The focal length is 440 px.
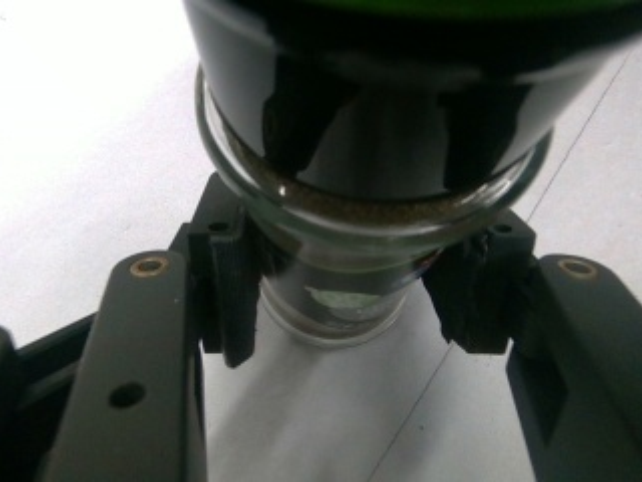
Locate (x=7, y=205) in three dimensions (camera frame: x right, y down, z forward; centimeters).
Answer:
(-9.5, -1.1, 12.8)

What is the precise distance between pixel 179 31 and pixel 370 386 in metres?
0.138

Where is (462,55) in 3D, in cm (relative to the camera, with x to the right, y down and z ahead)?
(0.8, -1.1, 2.6)

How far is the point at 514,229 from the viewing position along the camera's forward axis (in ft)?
0.200

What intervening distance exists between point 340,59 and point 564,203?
12.9cm

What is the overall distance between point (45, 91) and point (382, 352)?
139 millimetres

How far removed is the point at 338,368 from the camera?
0.372ft

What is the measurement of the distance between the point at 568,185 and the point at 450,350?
6.6 centimetres

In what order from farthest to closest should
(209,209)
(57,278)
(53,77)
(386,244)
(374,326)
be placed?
(53,77) → (57,278) → (374,326) → (209,209) → (386,244)

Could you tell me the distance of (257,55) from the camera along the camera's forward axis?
2.9 centimetres

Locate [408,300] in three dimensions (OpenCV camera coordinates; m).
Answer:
(0.024, 0.016, 0.121)

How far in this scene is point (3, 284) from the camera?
0.119m

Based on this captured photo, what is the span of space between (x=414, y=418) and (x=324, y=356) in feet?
0.089

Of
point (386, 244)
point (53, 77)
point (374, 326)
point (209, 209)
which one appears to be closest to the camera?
point (386, 244)

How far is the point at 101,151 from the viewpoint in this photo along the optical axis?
0.445 feet

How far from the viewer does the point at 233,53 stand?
31 millimetres

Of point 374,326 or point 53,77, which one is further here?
point 53,77

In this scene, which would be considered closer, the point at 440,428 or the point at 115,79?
the point at 440,428

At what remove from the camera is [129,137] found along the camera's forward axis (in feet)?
0.453

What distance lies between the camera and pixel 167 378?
0.036 m

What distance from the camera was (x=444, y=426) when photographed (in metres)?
0.109

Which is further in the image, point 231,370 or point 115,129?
point 115,129
